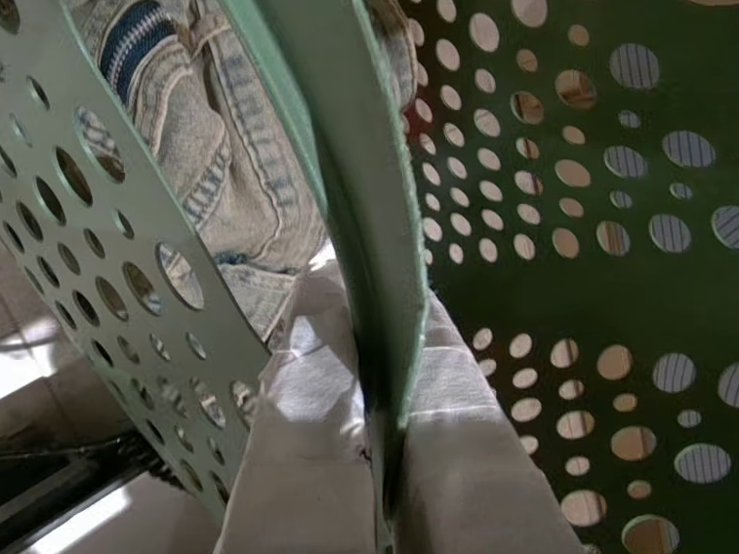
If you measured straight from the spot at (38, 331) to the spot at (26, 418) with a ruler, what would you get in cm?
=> Roughly 8.8 cm
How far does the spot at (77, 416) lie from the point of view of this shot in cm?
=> Roughly 61.9 cm
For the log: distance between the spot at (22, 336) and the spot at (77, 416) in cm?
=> Roughly 9.9 cm
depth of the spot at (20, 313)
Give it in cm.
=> Roughly 58.5 cm
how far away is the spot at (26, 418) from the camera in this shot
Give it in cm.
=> Roughly 59.0 cm
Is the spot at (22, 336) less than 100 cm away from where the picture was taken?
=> Yes
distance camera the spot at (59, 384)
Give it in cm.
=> Roughly 61.0 cm
